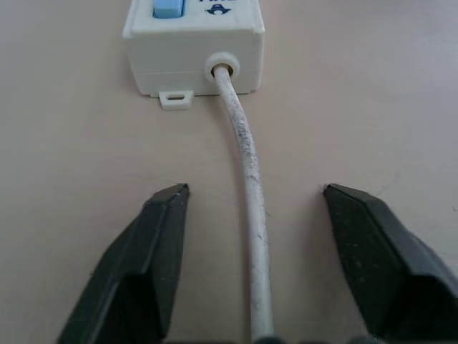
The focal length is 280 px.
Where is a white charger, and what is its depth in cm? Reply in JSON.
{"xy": [175, 39], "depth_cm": 10.7}
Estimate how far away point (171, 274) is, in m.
0.077
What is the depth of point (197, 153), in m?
0.110
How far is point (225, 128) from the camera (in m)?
0.117
